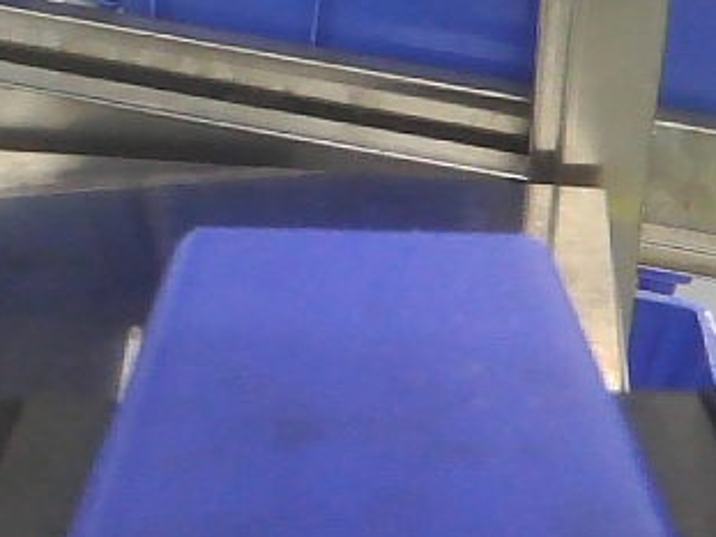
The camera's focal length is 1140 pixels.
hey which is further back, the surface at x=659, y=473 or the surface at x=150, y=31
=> surface at x=150, y=31
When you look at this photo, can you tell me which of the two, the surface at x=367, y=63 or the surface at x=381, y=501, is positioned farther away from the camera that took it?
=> surface at x=367, y=63
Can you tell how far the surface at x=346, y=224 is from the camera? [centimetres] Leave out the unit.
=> 57
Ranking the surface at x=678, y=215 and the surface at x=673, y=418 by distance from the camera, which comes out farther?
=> surface at x=678, y=215
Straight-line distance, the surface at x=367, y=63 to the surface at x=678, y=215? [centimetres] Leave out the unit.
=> 20
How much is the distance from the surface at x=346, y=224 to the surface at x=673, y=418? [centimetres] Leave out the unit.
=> 47
